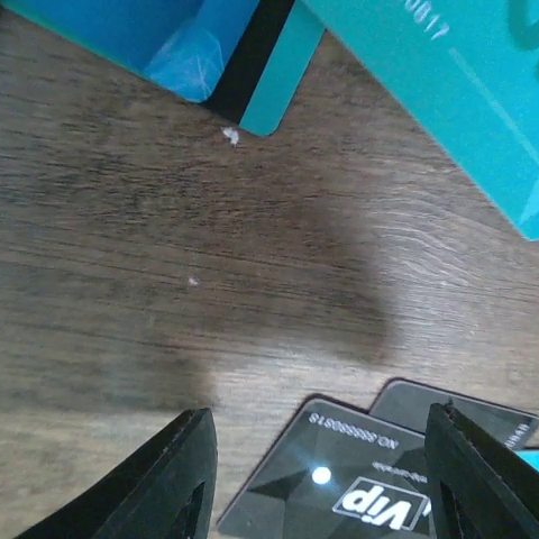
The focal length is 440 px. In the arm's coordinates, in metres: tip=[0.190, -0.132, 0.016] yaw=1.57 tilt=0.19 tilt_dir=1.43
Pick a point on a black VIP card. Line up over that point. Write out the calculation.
Black VIP card: at (402, 403)
Going straight down, the gripper lands at: (311, 393)
Gap right in the image ≈ 0.024 m
Gap up in the image ≈ -0.007 m
Image right, in the arm's axes = (cos(yaw), sin(yaw)) = (cos(1.57), sin(1.57)) = (0.001, 1.000)
Image up, in the arm's axes = (-sin(yaw), cos(yaw)) = (-1.000, 0.001)
Move = gap right · image right + gap up · image up = 0.024 · (0.001, 1.000) + (-0.007) · (-1.000, 0.001) = (0.007, 0.024) m
New position = tip + move = (0.190, -0.132) + (0.007, 0.024) = (0.197, -0.108) m
Distance to move = √(0.007² + 0.024²) = 0.025 m
Lined up already (within 0.02 m)? 0.025 ≥ 0.02, so no
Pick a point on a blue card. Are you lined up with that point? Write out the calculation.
Blue card: at (233, 56)
Going straight down, the gripper lands at: (311, 393)
Gap right in the image ≈ -0.011 m
Gap up in the image ≈ 0.074 m
Image right, in the arm's axes = (cos(yaw), sin(yaw)) = (cos(1.57), sin(1.57)) = (0.001, 1.000)
Image up, in the arm's axes = (-sin(yaw), cos(yaw)) = (-1.000, 0.001)
Move = gap right · image right + gap up · image up = -0.011 · (0.001, 1.000) + 0.074 · (-1.000, 0.001) = (-0.074, -0.011) m
New position = tip + move = (0.190, -0.132) + (-0.074, -0.011) = (0.116, -0.143) m
Distance to move = √((-0.074)² + (-0.011)²) = 0.075 m
Lined up (within 0.02 m)? 0.075 ≥ 0.02, so no
